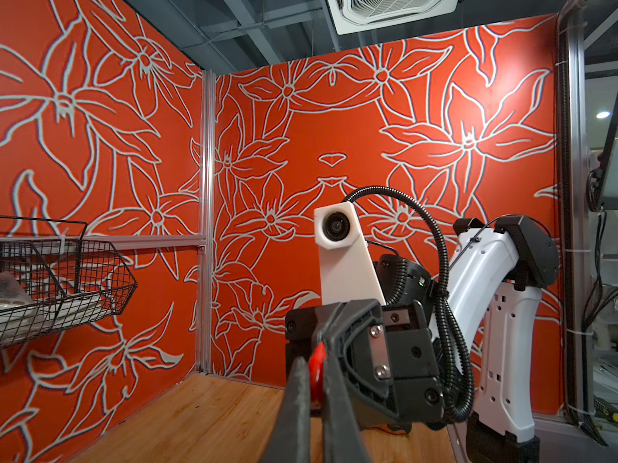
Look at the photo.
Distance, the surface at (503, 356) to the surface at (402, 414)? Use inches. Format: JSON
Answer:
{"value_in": 12.8}
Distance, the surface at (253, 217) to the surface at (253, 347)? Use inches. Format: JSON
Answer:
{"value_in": 15.8}
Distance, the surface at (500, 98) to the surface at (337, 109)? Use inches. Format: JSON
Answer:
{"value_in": 17.1}
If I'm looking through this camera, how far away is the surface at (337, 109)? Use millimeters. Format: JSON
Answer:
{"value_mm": 790}
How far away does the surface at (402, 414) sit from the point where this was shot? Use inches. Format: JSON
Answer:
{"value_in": 6.2}
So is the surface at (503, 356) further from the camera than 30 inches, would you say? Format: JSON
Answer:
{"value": false}
